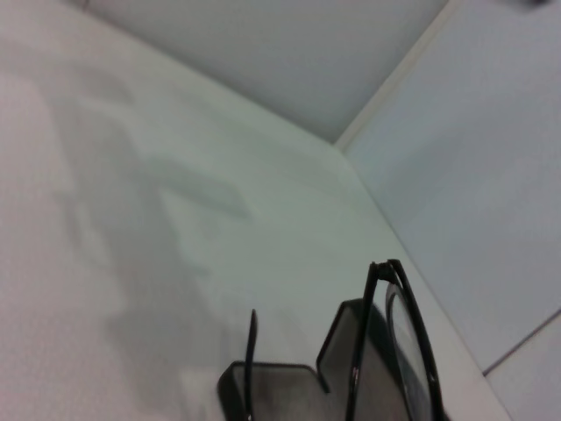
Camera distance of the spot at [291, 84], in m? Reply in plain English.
The distance between the lens and the spot at [291, 84] is 0.661 m.
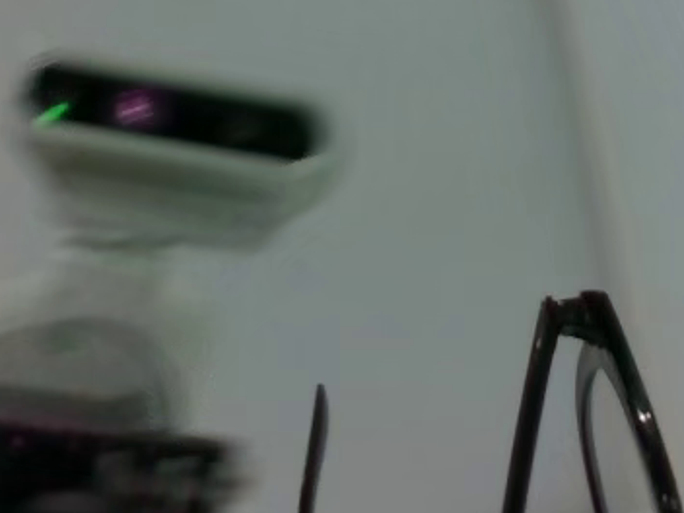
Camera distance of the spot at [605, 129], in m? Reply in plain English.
The distance between the lens and the spot at [605, 129] is 0.768 m.
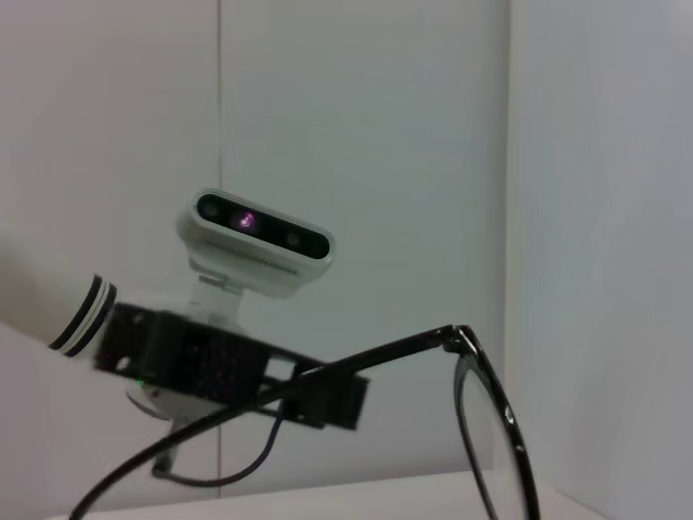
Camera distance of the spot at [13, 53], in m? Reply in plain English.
The distance between the lens and the spot at [13, 53] is 0.650 m.
